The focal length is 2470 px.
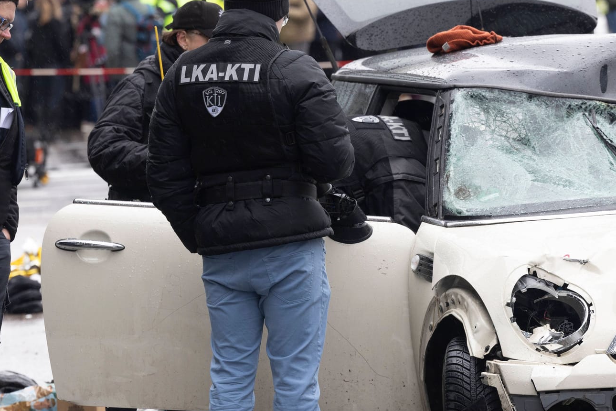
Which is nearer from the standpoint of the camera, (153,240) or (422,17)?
(153,240)

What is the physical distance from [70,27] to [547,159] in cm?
2555

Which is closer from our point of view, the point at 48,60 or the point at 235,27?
the point at 235,27

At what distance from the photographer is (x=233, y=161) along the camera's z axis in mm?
8327

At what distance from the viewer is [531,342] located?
25.6 ft

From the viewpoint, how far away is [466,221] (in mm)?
9014

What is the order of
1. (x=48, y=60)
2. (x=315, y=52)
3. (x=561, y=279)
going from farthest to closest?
(x=48, y=60)
(x=315, y=52)
(x=561, y=279)

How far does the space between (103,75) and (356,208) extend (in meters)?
24.8

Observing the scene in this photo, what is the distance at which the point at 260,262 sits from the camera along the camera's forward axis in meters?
8.41

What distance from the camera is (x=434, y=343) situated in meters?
8.87

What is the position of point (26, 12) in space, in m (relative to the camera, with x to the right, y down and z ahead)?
(-4.04, -2.77, 35.59)

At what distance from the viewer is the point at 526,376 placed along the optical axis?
25.1ft

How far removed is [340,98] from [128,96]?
199cm

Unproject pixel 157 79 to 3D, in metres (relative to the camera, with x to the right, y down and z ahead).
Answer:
(-0.65, -0.54, 10.65)

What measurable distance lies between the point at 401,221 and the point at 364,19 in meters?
2.94

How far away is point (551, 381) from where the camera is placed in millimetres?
7533

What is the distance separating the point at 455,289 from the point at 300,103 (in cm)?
89

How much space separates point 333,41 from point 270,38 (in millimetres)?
18228

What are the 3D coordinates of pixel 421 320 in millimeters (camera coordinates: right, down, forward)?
(412, 419, 8993)

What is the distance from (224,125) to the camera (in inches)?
326

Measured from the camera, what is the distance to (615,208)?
882cm

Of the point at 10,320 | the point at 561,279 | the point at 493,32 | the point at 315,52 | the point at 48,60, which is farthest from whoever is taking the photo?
the point at 48,60
